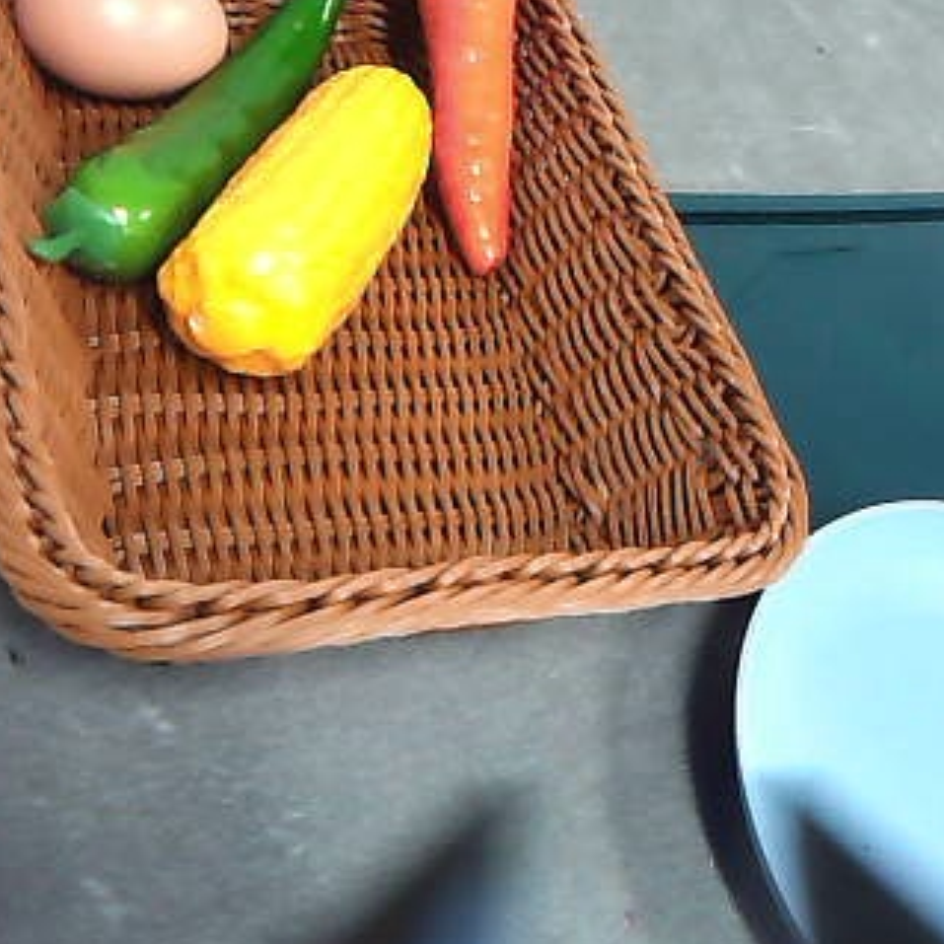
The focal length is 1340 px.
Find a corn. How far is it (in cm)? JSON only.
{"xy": [279, 258], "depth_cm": 33.8}
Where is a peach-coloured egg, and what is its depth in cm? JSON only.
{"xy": [122, 22], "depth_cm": 38.9}
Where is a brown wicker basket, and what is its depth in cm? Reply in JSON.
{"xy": [537, 442], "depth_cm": 40.3}
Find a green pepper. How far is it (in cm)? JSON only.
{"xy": [134, 193], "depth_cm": 34.9}
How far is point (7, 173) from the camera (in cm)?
32.1
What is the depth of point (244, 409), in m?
0.367
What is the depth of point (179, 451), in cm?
35.3
